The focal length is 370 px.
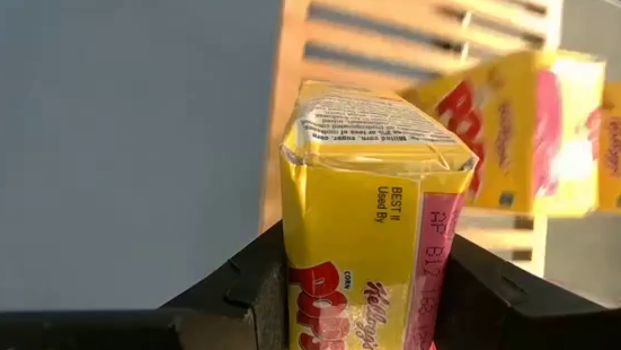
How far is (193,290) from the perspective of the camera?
65mm

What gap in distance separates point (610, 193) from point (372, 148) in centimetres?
19.1

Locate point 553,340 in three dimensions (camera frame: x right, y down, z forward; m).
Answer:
(0.033, 0.022, 0.047)

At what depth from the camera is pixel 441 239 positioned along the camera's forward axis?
2.89 inches

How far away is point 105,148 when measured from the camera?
0.36 metres

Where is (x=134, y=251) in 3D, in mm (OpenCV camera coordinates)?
(-173, 75, 368)

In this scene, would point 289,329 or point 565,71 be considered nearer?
point 289,329

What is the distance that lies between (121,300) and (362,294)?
0.36 metres

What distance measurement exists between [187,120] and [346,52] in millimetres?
198

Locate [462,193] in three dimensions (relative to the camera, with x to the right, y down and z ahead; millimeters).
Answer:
(30, 4, 71)

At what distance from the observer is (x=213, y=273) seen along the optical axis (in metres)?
0.07

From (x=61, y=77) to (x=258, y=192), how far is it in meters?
0.21

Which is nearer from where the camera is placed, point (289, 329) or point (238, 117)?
point (289, 329)

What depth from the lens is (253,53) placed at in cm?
40.5

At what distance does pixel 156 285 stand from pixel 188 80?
0.690ft

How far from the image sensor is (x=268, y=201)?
0.793 ft

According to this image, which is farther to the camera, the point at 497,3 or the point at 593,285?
the point at 593,285

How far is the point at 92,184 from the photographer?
1.167 feet

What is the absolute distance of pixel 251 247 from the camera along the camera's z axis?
0.271 feet

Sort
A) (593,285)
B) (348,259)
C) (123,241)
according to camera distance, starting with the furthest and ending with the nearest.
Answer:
1. (593,285)
2. (123,241)
3. (348,259)

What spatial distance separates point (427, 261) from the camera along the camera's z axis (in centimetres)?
7.5

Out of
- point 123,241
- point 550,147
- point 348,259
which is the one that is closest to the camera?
point 348,259

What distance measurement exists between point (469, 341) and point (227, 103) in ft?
1.20
